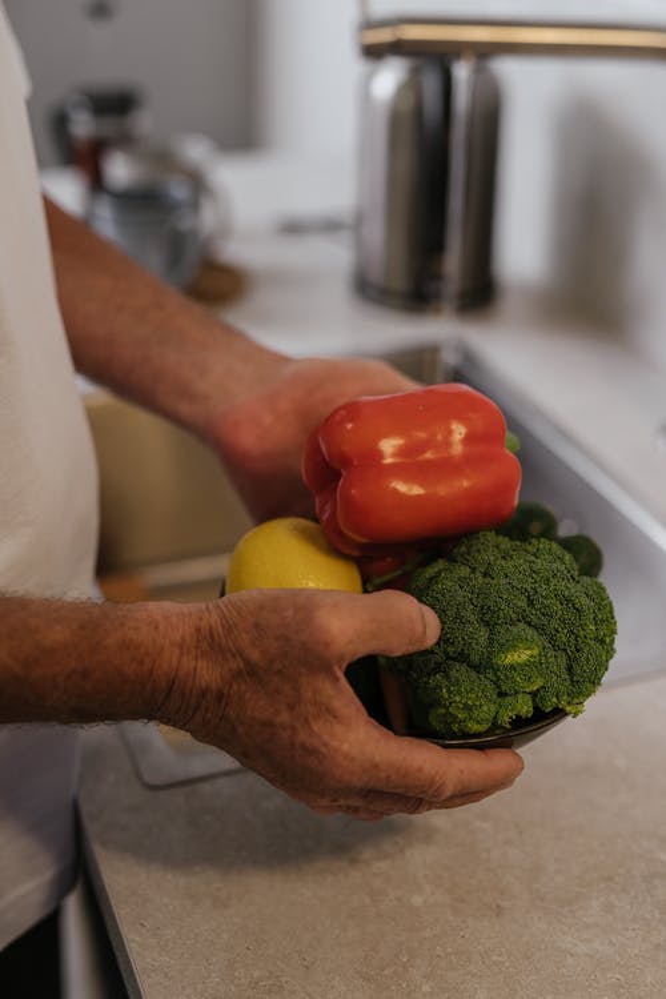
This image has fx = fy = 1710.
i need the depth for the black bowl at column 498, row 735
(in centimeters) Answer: ~85.5 centimeters
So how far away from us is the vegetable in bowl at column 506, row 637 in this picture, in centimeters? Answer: ~84.8 centimeters
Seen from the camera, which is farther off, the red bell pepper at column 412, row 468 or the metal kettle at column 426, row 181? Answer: The metal kettle
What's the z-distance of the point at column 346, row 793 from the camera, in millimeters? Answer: ~838 millimeters
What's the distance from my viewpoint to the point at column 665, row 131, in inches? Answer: ~54.4 inches
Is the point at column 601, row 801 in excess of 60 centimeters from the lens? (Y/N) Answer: Y
